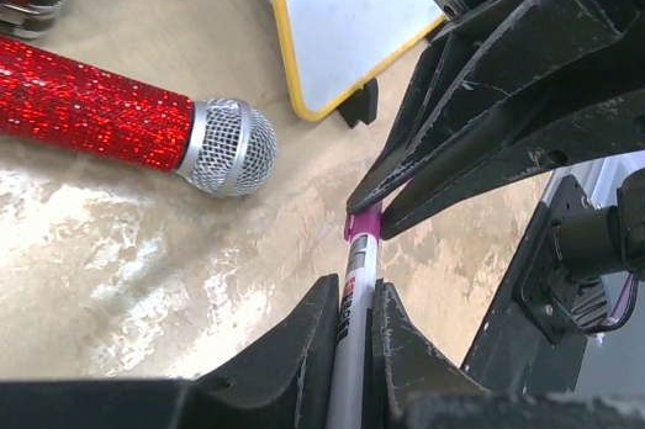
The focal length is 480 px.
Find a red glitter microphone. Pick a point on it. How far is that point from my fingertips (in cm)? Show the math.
Where the fingertips would meet: at (356, 291), depth ~ 14.8 cm
Red glitter microphone: at (42, 96), depth ~ 18.8 cm
Forward = object depth - fingertip depth = 18.8 - 14.8 = 4.0 cm
Right of the fingertips ~ -12.7 cm
Down from the fingertips ~ -7.0 cm
Straight-line distance = sqrt(forward**2 + right**2 + down**2) = sqrt(4.0**2 + (-12.7)**2 + (-7.0)**2) = 15.0 cm
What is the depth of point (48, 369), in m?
0.20
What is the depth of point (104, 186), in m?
0.23
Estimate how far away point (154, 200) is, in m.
0.24
